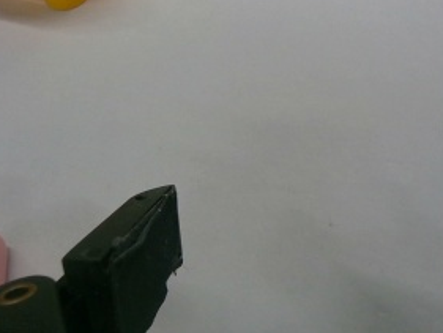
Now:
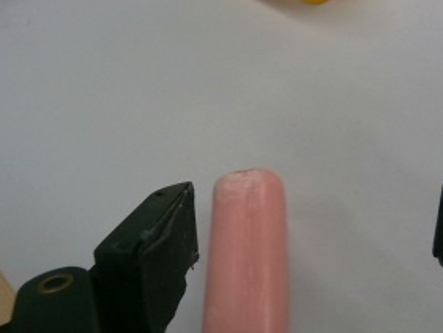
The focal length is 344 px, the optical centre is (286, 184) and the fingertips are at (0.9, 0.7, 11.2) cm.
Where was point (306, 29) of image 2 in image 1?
[63, 35]
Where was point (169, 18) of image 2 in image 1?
out of view
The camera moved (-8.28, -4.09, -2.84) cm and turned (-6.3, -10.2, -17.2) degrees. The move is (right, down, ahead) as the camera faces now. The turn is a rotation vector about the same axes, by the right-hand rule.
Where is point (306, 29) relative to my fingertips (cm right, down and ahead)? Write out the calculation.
Match in image 1: (63, 35)
Lens distortion: small
Without the rotation = (63, 35) rotated by (6.3, 10.2, 17.2) degrees = (186, -48)
Parallax in x = 186 - 306 = -120 px
Pixels from centre = 186 - 286 = -100 px
Depth = (focal length × move right - pixels from centre × move ahead) / parallax = (344 × (-8.28) - (-100) × (-2.84)) / (-120) = (-2848.32 - 284) / (-120) = -3132.32 / (-120) = 26.1 cm
Right of the camera = (x - centre x) × depth / focal length = (306 - 286) × 26.1 / 344 = 1.5 cm
Down from the camera = (y - centre y) × depth / focal length = (29 - 184) × 26.1 / 344 = -11.8 cm
Offset = (right, down, depth) - fingertips = (1.5, -11.8, 26.1) - (0.9, 0.7, 11.2) = (0.6, -12.5, 14.9) cm
Between the fingers? no
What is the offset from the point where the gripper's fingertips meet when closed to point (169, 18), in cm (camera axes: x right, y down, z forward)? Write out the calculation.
Match in image 1: out of view, so can't triangulate
Estimated depth ≈ 26.4 cm
Right of the camera ≈ -9.0 cm
Down from the camera ≈ -12.9 cm
Offset = (right, down, depth) - fingertips = (-9.0, -12.9, 26.4) - (0.9, 0.7, 11.2) = (-9.9, -13.6, 15.2) cm
Between the fingers? no
